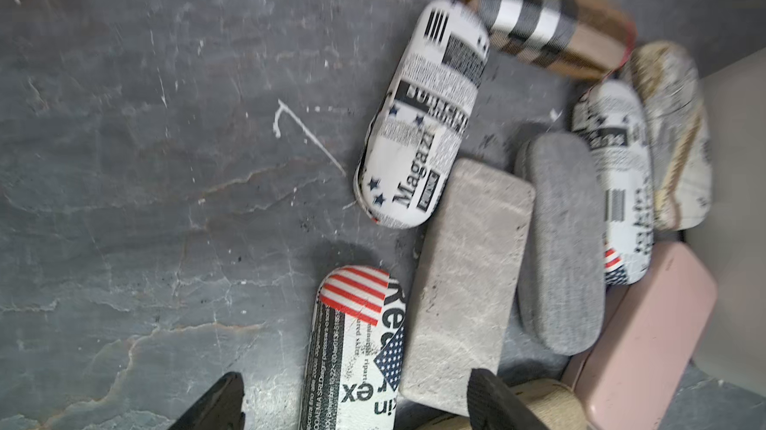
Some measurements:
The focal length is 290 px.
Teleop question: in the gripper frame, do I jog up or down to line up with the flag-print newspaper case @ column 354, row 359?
down

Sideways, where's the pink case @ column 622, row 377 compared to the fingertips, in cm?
right 20.6

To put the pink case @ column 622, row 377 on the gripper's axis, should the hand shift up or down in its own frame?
down

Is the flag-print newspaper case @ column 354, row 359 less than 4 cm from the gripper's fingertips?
No

